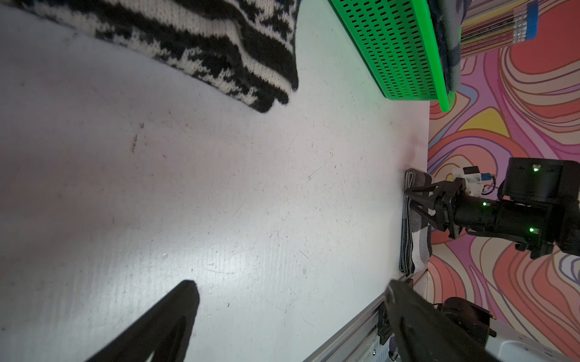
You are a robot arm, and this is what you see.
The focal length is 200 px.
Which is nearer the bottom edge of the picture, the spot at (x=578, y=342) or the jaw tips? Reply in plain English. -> The spot at (x=578, y=342) is closer to the bottom edge than the jaw tips.
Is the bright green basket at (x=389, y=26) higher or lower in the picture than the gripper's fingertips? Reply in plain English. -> In the picture, the bright green basket at (x=389, y=26) appears higher than the gripper's fingertips.
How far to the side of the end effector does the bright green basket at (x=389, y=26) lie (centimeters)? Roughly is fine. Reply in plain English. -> Lining my fingers up with the bright green basket at (x=389, y=26) takes a sideways move of 12 centimeters to the right.
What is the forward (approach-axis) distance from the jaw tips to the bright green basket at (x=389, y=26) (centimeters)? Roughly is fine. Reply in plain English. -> The remaining forward travel before the fingers are even with the bright green basket at (x=389, y=26) is 23 centimeters.
